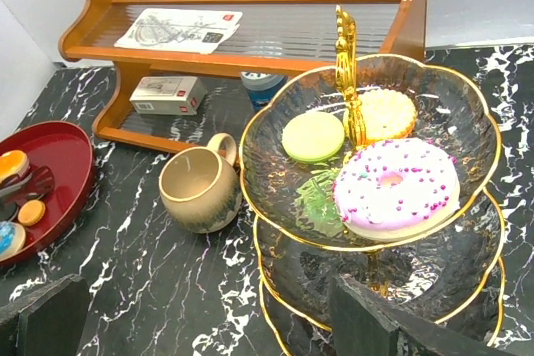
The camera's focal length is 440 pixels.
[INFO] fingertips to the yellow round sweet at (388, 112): 0.212 metres.
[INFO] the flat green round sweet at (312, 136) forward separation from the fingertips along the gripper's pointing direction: 0.169 metres.
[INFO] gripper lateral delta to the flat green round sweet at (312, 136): Right by 0.071 metres.
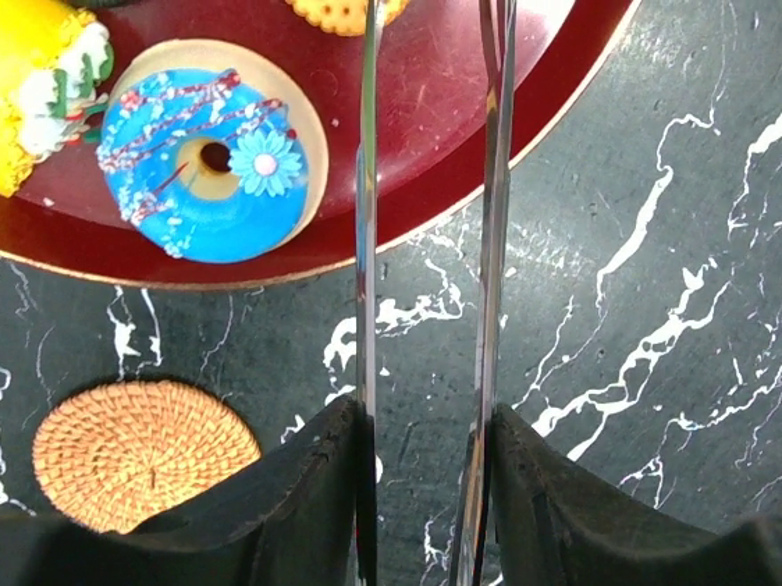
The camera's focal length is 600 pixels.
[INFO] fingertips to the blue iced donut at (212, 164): 0.117 metres.
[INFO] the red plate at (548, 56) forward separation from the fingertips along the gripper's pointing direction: 0.116 metres.
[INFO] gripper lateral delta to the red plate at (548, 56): Right by 0.041 metres.
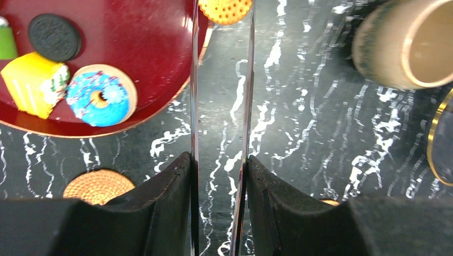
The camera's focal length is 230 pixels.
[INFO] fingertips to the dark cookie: 0.217 metres.
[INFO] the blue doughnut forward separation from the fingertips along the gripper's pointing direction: 0.112 metres.
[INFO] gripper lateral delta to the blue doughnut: Left by 0.134 metres.
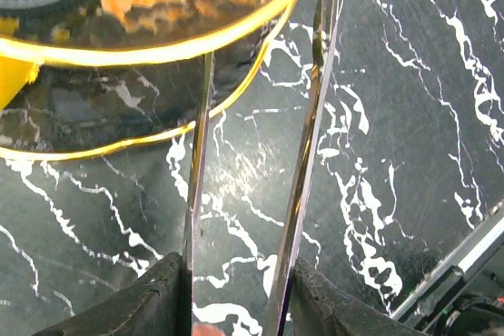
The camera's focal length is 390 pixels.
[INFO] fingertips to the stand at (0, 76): 0.129 metres.
